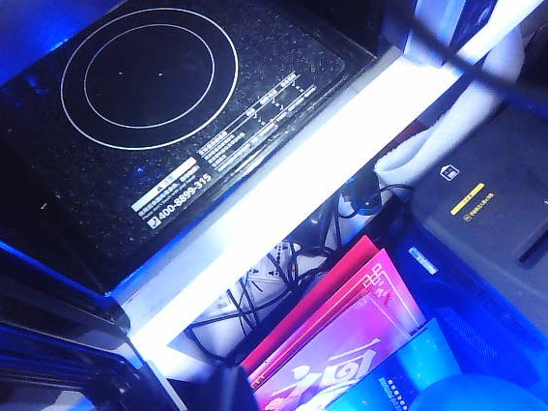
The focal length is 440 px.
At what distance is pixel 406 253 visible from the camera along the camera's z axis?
70.6 cm

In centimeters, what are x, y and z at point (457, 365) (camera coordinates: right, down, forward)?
(29.8, 25.9, 72.1)

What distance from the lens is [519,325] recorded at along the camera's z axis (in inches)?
22.56

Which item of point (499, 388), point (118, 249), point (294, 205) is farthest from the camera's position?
point (499, 388)

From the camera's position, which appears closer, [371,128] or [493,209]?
[371,128]

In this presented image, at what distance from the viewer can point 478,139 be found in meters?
0.664

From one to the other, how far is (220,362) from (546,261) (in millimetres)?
534

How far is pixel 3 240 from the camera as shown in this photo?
0.212m

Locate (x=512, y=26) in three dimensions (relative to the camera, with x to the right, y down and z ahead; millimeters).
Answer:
(263, -197, 482)

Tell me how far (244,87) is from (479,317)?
1.601ft

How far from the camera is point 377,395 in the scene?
2.332 ft

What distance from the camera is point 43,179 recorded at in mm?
354

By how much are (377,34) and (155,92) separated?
0.199m

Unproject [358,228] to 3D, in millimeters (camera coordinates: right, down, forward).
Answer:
(155, 43, 808)

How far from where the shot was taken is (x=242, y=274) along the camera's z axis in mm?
392

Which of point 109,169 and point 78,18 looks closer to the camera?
point 109,169

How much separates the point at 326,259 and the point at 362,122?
1.381ft

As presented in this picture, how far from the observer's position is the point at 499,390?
54.6 centimetres

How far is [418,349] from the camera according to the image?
721mm

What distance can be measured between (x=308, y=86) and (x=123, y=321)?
24.2 cm

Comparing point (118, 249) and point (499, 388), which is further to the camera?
point (499, 388)

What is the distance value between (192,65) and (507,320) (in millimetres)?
513

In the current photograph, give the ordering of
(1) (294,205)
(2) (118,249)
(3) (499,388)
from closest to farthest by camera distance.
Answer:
1. (2) (118,249)
2. (1) (294,205)
3. (3) (499,388)
